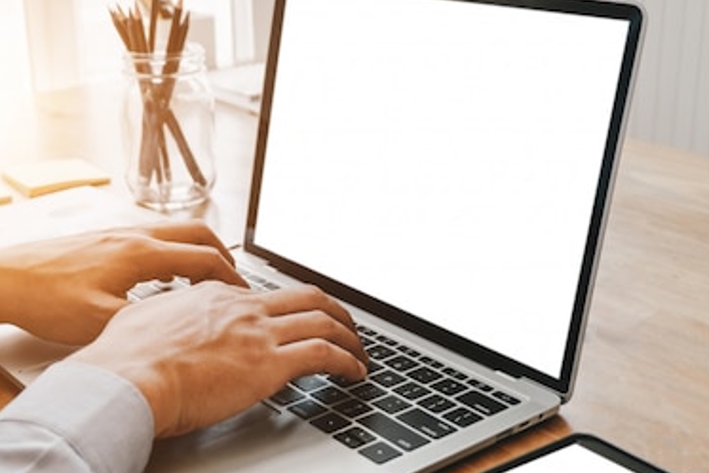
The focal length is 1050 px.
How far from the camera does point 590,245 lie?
678mm

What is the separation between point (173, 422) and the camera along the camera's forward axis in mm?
643

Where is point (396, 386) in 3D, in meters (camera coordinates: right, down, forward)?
(0.03, 0.11, 0.73)

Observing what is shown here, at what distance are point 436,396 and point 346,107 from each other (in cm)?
28

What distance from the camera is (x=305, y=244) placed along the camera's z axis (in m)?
0.92

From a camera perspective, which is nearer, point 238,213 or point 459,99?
point 459,99

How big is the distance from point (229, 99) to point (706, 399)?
103 centimetres

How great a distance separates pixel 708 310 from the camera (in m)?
0.90

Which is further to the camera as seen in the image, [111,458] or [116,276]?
[116,276]

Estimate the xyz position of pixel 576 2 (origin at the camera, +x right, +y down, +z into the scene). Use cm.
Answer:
(15, -16, 70)

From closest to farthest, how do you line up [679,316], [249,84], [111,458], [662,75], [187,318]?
[111,458] < [187,318] < [679,316] < [249,84] < [662,75]

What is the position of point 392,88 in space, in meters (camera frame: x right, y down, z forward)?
(0.03, -0.12, 0.84)

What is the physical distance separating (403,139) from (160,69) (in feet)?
1.46

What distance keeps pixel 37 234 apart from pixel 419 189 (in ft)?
1.49

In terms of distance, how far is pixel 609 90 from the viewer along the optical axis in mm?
676

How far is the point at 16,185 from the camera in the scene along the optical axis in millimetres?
1246

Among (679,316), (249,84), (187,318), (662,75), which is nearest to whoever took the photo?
(187,318)

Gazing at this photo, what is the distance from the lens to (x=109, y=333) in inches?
27.4

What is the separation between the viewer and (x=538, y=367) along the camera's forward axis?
711mm

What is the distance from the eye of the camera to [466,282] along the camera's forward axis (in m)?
0.77

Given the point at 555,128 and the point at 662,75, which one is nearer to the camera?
the point at 555,128

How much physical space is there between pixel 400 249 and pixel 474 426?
0.60ft

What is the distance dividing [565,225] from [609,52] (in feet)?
0.38
